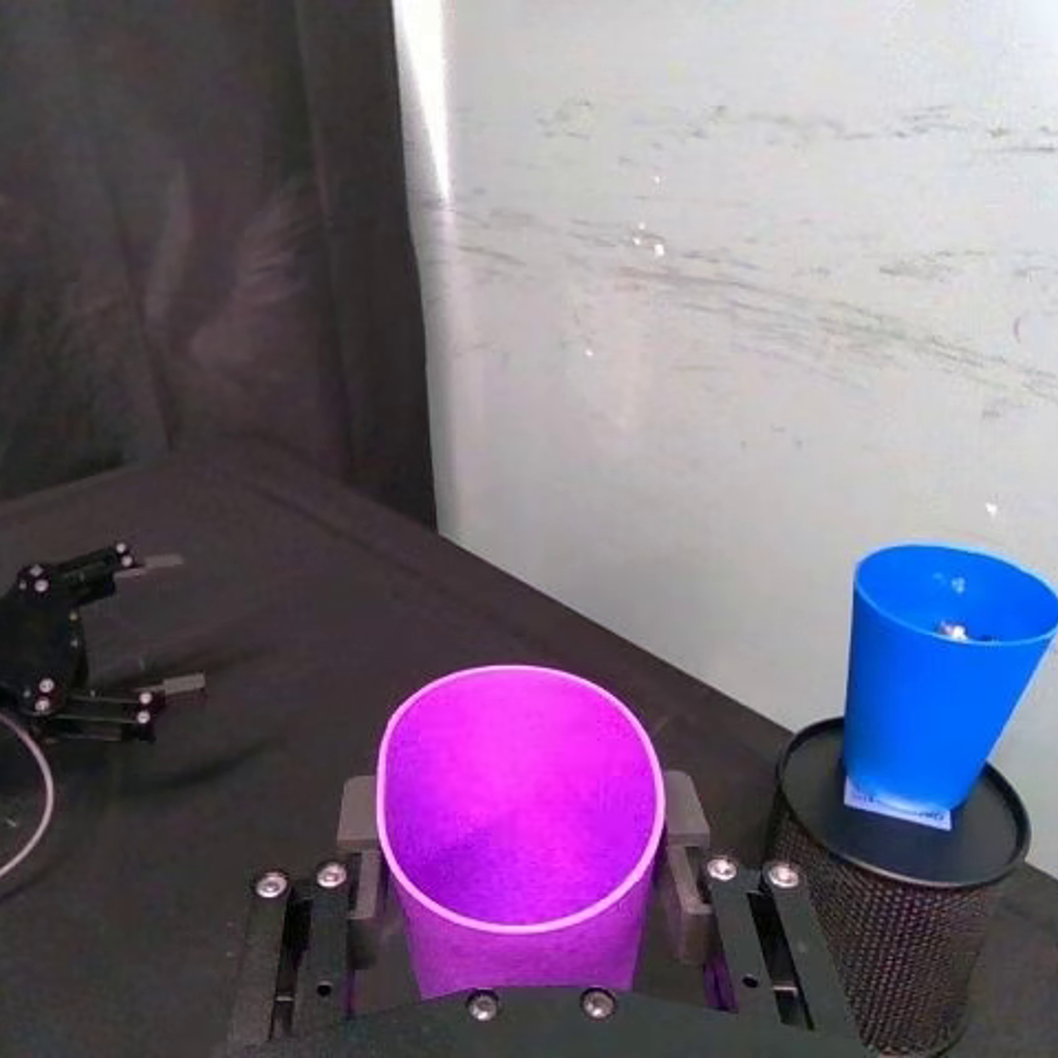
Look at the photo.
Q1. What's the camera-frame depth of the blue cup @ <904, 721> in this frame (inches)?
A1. ~11.4 in

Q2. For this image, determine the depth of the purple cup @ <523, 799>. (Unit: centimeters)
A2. ~17.1 cm

